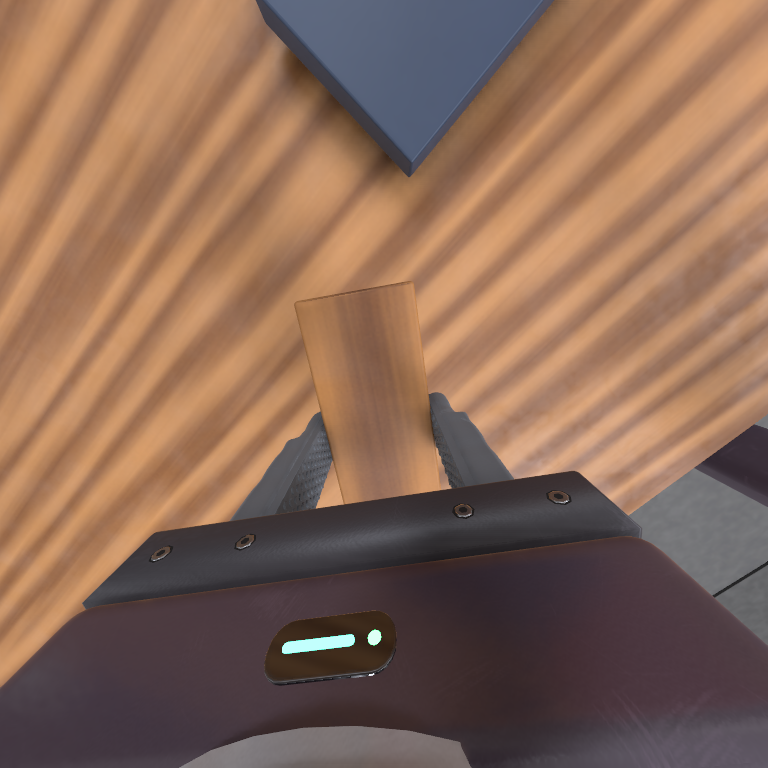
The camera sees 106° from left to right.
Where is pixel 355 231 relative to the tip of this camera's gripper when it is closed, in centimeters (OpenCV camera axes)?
(-2.6, -17.3, 9.8)

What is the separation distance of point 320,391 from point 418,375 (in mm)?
53

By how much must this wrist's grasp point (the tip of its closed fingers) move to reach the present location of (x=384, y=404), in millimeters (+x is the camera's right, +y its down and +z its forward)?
(2, -12, -29)

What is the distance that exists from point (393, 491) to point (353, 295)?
11.3 cm

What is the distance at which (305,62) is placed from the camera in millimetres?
230

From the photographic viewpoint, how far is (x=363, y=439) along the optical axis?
161 mm

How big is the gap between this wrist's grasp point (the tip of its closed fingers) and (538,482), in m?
0.122

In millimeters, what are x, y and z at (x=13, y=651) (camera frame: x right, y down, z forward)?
(-571, 412, 443)

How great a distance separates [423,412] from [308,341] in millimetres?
71

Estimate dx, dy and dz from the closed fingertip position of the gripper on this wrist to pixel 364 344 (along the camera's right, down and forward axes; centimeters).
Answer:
(-0.8, -4.3, -3.8)

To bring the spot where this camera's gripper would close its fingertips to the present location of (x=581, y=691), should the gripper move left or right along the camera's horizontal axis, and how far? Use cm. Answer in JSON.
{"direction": "right", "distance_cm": 2.4}

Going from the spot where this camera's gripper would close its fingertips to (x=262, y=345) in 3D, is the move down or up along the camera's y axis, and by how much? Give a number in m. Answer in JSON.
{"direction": "up", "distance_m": 0.065}

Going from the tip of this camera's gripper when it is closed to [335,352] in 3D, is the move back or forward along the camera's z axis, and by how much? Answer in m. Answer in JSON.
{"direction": "back", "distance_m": 0.037}

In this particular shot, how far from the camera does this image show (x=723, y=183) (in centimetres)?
26.9

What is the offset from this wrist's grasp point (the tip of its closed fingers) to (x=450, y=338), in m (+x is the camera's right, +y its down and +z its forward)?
(0.074, -0.072, 0.126)

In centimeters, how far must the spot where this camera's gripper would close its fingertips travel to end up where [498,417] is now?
20.2

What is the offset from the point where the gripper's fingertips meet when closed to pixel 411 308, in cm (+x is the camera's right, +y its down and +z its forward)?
(1.5, -6.0, -4.3)

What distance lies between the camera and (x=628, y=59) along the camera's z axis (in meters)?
0.246

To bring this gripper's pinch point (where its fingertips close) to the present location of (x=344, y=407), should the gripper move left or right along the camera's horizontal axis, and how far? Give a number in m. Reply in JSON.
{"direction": "left", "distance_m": 0.019}

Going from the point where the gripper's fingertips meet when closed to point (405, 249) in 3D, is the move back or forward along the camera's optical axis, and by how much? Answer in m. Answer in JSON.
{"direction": "forward", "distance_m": 0.102}
